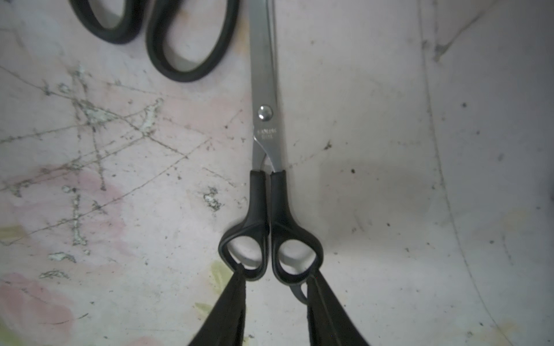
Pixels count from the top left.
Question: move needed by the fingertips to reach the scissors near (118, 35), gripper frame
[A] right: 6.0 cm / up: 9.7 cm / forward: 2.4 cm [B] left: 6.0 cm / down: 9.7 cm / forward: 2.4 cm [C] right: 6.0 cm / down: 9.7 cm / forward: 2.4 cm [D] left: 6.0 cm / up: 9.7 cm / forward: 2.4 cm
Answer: D

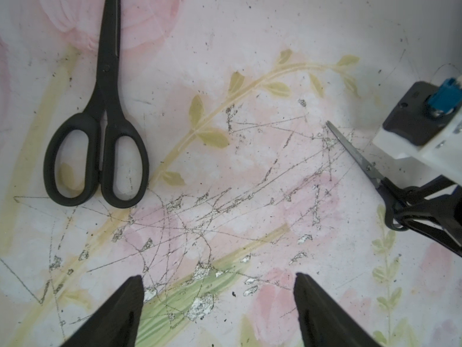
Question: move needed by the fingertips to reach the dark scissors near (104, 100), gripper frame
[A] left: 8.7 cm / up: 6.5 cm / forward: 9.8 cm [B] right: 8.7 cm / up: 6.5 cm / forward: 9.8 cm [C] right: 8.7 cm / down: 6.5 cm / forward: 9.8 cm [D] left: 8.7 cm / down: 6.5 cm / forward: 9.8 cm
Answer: A

